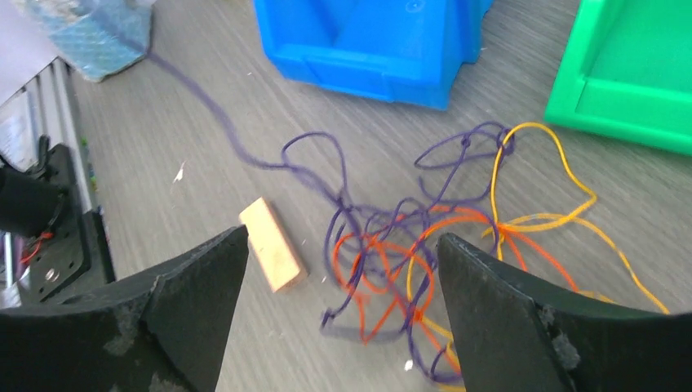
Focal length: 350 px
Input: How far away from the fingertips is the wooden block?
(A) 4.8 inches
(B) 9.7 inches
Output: A
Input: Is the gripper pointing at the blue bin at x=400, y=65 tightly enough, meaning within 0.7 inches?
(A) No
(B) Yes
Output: A
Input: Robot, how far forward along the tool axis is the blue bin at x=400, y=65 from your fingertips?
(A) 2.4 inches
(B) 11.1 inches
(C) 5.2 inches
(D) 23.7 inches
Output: C
